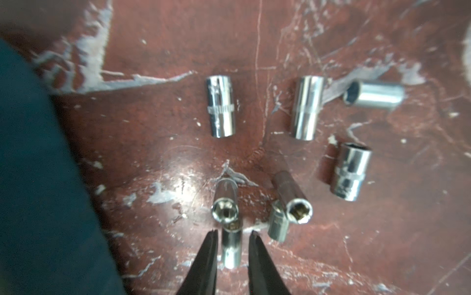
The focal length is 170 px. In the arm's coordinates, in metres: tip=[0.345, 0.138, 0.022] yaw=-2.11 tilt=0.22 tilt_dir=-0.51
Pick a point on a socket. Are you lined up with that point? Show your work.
Socket: pixel (230, 250)
Where the gripper would land: (232, 239)
Gap right in the image ≈ -0.001 m
Gap up in the image ≈ -0.006 m
Image right, in the arm's axes = (cos(yaw), sin(yaw)) = (cos(-2.11), sin(-2.11)) = (-0.513, -0.858)
Image up, in the arm's axes = (-sin(yaw), cos(yaw)) = (0.858, -0.513)
Move = gap right × image right + gap up × image up = -0.001 × (-0.513, -0.858) + (-0.006) × (0.858, -0.513) = (-0.005, 0.004) m
Target = tip + move = (0.345, 0.138) + (-0.005, 0.004) = (0.340, 0.142) m
Distance to move = √((-0.005)² + 0.004²) = 0.006 m
Lined up (within 0.02 m)? 0.006 < 0.02, so yes
